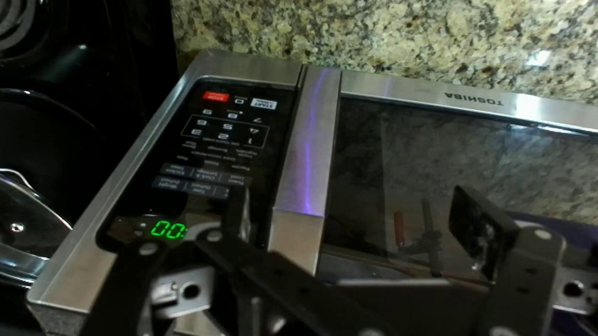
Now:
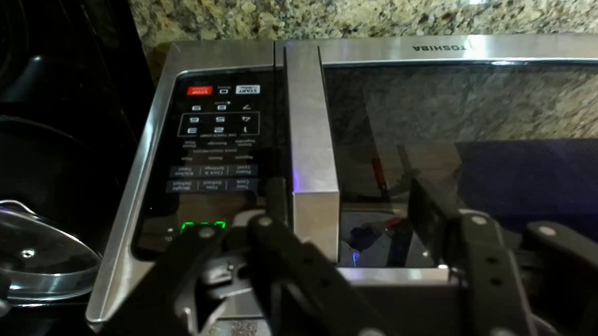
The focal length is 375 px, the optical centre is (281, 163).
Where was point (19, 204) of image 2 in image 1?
[19, 176]
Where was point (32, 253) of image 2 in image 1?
[21, 228]
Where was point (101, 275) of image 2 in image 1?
[58, 254]
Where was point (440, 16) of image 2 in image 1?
[481, 69]
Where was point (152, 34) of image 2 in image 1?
[187, 39]
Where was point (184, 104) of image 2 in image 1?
[196, 106]
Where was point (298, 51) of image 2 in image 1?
[320, 74]
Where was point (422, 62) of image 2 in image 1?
[453, 110]
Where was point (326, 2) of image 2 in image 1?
[362, 35]
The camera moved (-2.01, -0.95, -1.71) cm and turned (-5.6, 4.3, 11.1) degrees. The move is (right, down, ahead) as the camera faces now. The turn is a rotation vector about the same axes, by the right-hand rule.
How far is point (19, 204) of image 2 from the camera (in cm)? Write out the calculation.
Match in image 1: (19, 176)
Lens distortion: small
Without the rotation = (19, 176) rotated by (5.6, -4.3, -11.1) degrees = (-19, 195)
Parallax in x = -19 − 19 = -38 px
Pixels from centre = -19 − 281 = -300 px
Depth = (focal length × move right − pixels from centre × move ahead) / parallax = (375 × (-2.01) − (-300) × (-1.71)) / (-38) = (-753.75 − 513) / (-38) = -1266.75 / (-38) = 33.3 cm
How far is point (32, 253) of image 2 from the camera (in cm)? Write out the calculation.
Match in image 1: (21, 228)
Lens distortion: small
Without the rotation = (21, 228) rotated by (5.6, -4.3, -11.1) degrees = (-2, 247)
Parallax in x = -2 − 32 = -34 px
Pixels from centre = -2 − 281 = -283 px
Depth = (focal length × move right − pixels from centre × move ahead) / parallax = (375 × (-2.01) − (-283) × (-1.71)) / (-34) = (-753.75 − 483.93) / (-34) = -1237.68 / (-34) = 36.4 cm
